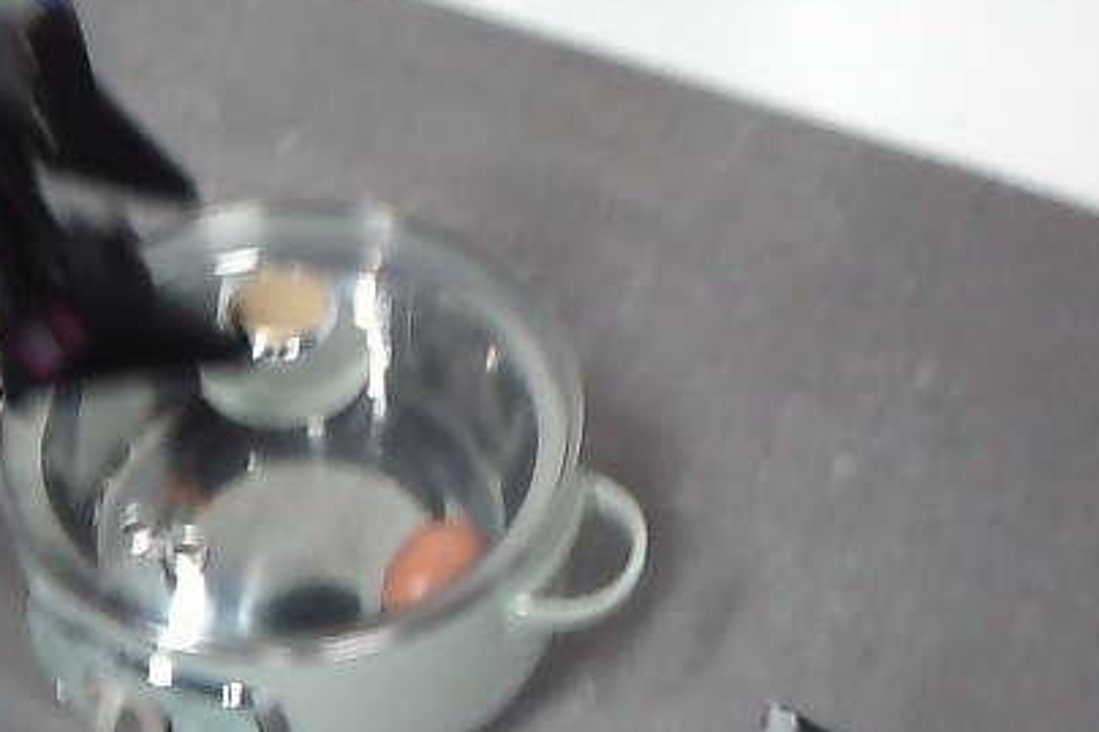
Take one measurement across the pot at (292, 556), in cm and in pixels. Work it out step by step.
Real size ≈ 25.8 cm
Edge pixels: (68, 705), (528, 297)
Apparent size = √((528 - 68)² + (705 - 297)²) = 615 px
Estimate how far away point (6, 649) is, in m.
0.59
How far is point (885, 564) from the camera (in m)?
0.61
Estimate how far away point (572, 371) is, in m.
0.51
